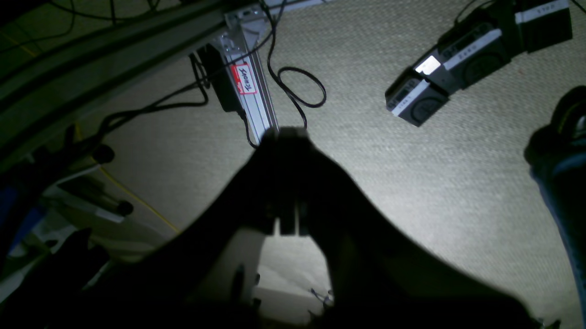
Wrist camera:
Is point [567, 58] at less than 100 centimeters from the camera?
Yes

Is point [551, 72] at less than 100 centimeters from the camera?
Yes

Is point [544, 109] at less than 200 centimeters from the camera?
Yes

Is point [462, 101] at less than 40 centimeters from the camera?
No

